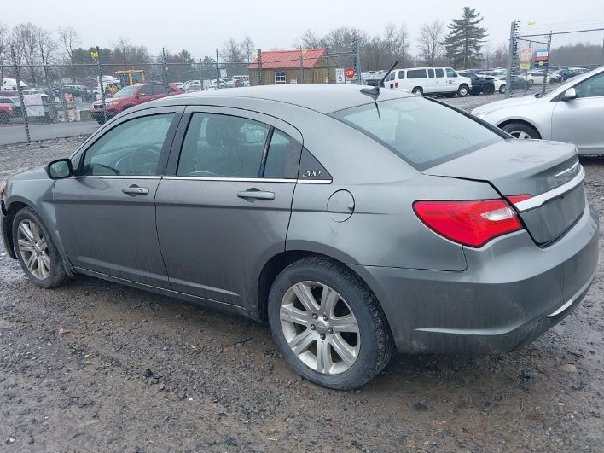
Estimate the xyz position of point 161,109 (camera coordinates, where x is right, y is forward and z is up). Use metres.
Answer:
(-0.94, 3.85, 0.79)

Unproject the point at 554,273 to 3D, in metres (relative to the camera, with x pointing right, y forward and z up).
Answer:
(1.19, 2.70, -0.22)

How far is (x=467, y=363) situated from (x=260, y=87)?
7.22 ft

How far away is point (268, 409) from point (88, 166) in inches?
92.0

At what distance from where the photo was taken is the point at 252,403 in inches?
120

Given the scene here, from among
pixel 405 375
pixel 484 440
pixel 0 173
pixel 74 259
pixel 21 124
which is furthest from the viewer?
pixel 21 124

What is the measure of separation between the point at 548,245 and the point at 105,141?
3.07m

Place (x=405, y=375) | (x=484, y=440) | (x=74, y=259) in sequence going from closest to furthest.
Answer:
1. (x=484, y=440)
2. (x=405, y=375)
3. (x=74, y=259)

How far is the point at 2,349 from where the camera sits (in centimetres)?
381

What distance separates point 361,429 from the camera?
2.78m

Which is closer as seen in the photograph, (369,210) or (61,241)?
(369,210)

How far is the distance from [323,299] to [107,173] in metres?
2.01

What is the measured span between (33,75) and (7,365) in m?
21.9

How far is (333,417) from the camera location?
2.89 meters

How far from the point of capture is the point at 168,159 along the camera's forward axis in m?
3.68

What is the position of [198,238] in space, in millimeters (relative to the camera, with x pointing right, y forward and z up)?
(-629, 3457, -73)

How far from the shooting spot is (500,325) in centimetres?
259

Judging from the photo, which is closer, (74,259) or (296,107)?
(296,107)

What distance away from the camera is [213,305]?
3582 millimetres

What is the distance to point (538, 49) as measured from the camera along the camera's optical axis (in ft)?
63.1

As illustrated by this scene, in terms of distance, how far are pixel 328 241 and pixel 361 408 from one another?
90 centimetres

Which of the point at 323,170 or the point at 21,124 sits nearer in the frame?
the point at 323,170

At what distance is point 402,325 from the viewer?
274 cm
